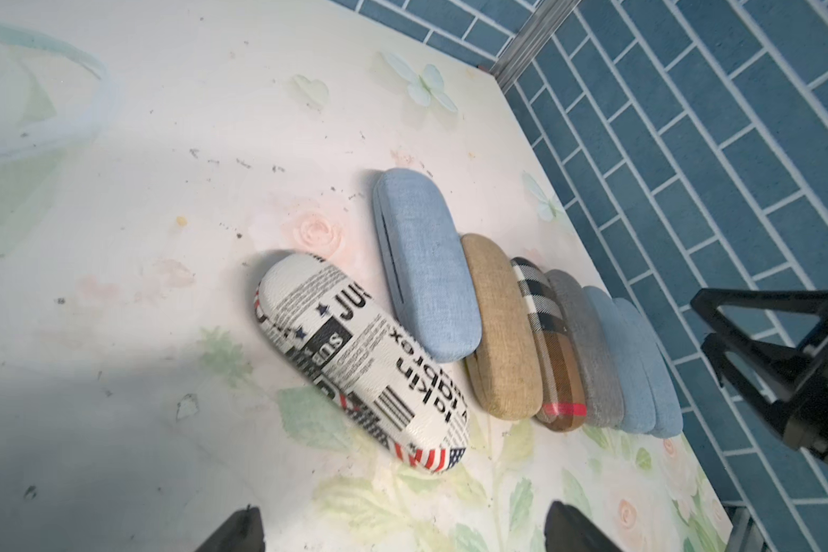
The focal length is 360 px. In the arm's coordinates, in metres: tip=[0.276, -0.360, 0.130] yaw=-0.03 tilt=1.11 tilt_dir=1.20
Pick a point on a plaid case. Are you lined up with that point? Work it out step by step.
Plaid case: at (551, 349)
Spot straight below the gripper: (272, 525)
Offset right in the picture ≈ 0.204 m
Offset up in the picture ≈ 0.125 m
Picture right, in the arm's axes = (cos(yaw), sin(yaw)) = (cos(-0.03), sin(-0.03)) = (1.000, -0.030)
Picture up, in the arm's axes = (-sin(yaw), cos(yaw)) = (0.030, 1.000)
Move = offset right × picture right + offset up × picture up = 0.204 × (1.000, -0.030) + 0.125 × (0.030, 1.000) = (0.208, 0.119) m
New position = tip + move = (0.276, -0.360) + (0.208, 0.119) = (0.484, -0.241) m
Length of the move = √(0.208² + 0.119²) = 0.240 m
Lined up (within 0.02 m)? 0.240 ≥ 0.02, so no
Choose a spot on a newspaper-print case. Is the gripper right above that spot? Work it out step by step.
Newspaper-print case: at (362, 354)
Spot straight below the gripper: (272, 525)
Offset right in the picture ≈ 0.024 m
Offset up in the picture ≈ 0.078 m
Picture right, in the arm's axes = (cos(yaw), sin(yaw)) = (cos(-0.03), sin(-0.03)) = (1.000, -0.030)
Picture up, in the arm's axes = (-sin(yaw), cos(yaw)) = (0.030, 1.000)
Move = offset right × picture right + offset up × picture up = 0.024 × (1.000, -0.030) + 0.078 × (0.030, 1.000) = (0.026, 0.077) m
New position = tip + move = (0.276, -0.360) + (0.026, 0.077) = (0.302, -0.283) m
Length of the move = √(0.026² + 0.077²) = 0.081 m
Lined up (within 0.02 m)? 0.081 ≥ 0.02, so no
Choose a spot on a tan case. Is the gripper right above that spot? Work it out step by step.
Tan case: at (501, 328)
Spot straight below the gripper: (272, 525)
Offset right in the picture ≈ 0.144 m
Offset up in the picture ≈ 0.128 m
Picture right, in the arm's axes = (cos(yaw), sin(yaw)) = (cos(-0.03), sin(-0.03)) = (1.000, -0.030)
Picture up, in the arm's axes = (-sin(yaw), cos(yaw)) = (0.030, 1.000)
Move = offset right × picture right + offset up × picture up = 0.144 × (1.000, -0.030) + 0.128 × (0.030, 1.000) = (0.148, 0.124) m
New position = tip + move = (0.276, -0.360) + (0.148, 0.124) = (0.424, -0.236) m
Length of the move = √(0.148² + 0.124²) = 0.193 m
Lined up (within 0.02 m)? 0.193 ≥ 0.02, so no
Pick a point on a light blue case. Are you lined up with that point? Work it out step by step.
Light blue case: at (426, 267)
Spot straight below the gripper: (272, 525)
Offset right in the picture ≈ 0.070 m
Offset up in the picture ≈ 0.153 m
Picture right, in the arm's axes = (cos(yaw), sin(yaw)) = (cos(-0.03), sin(-0.03)) = (1.000, -0.030)
Picture up, in the arm's axes = (-sin(yaw), cos(yaw)) = (0.030, 1.000)
Move = offset right × picture right + offset up × picture up = 0.070 × (1.000, -0.030) + 0.153 × (0.030, 1.000) = (0.075, 0.151) m
New position = tip + move = (0.276, -0.360) + (0.075, 0.151) = (0.351, -0.209) m
Length of the move = √(0.075² + 0.151²) = 0.169 m
Lined up (within 0.02 m)? 0.169 ≥ 0.02, so no
